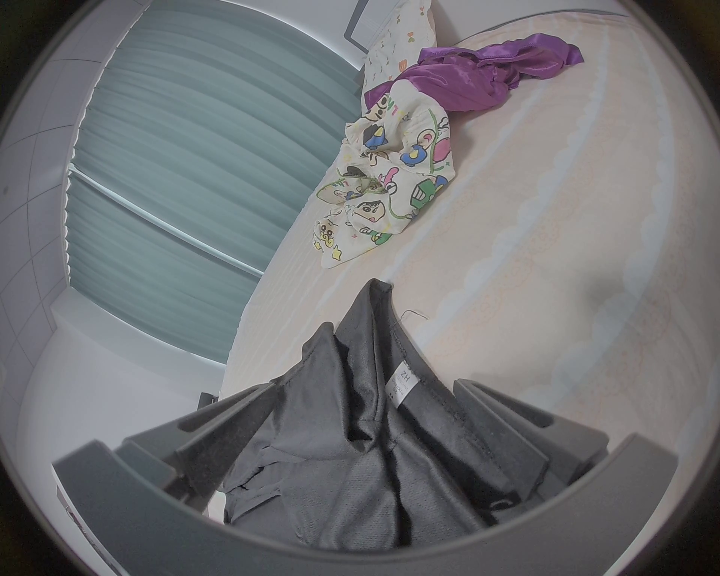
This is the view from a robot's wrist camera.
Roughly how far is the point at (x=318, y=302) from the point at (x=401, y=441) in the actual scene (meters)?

0.230 meters

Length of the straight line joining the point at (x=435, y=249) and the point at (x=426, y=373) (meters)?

0.098 meters

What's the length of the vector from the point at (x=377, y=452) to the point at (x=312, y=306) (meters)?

0.238 meters

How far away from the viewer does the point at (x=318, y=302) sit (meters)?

0.294 meters

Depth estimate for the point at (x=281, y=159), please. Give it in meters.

1.178 meters

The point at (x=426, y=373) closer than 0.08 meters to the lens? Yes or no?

no

